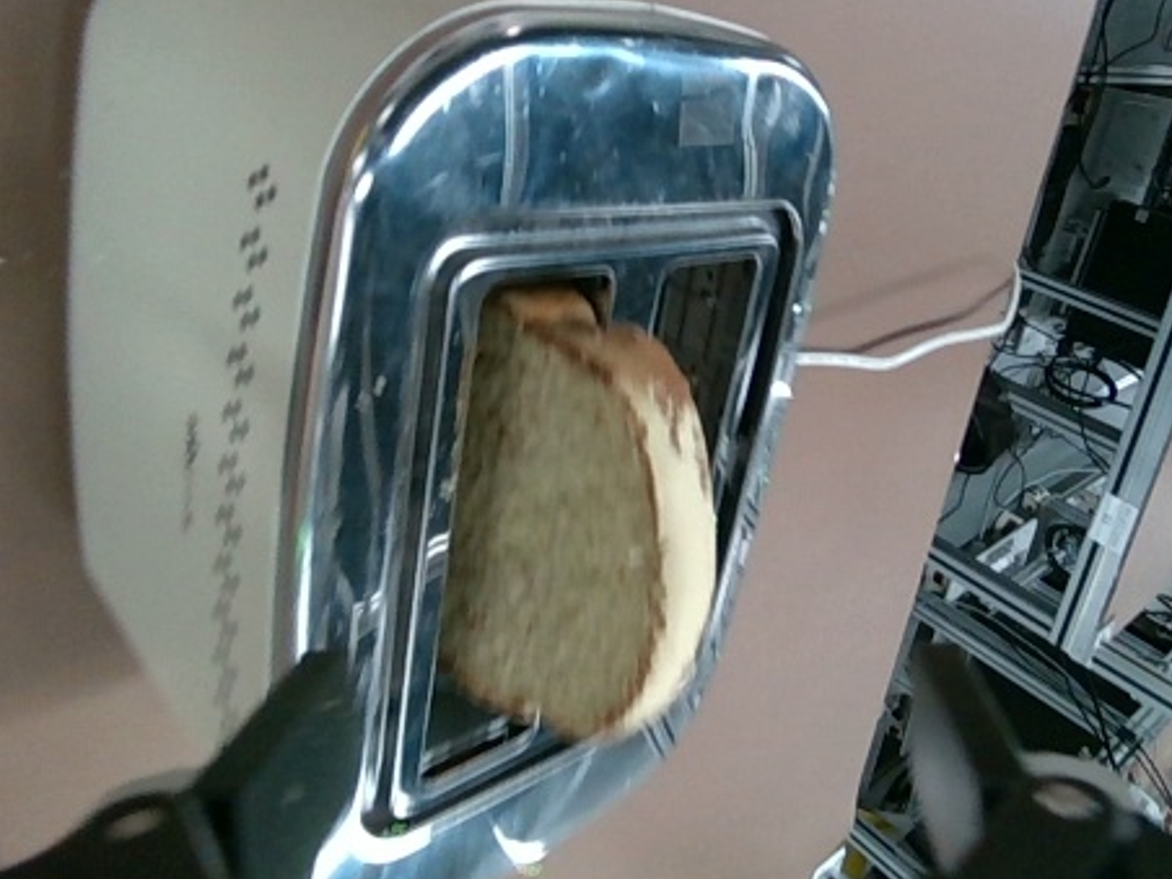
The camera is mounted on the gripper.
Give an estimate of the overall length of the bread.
10.2 centimetres.
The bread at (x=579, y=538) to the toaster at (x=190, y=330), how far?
10.2 centimetres.
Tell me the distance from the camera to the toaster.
22.9 centimetres.
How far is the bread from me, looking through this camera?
21.6 centimetres.
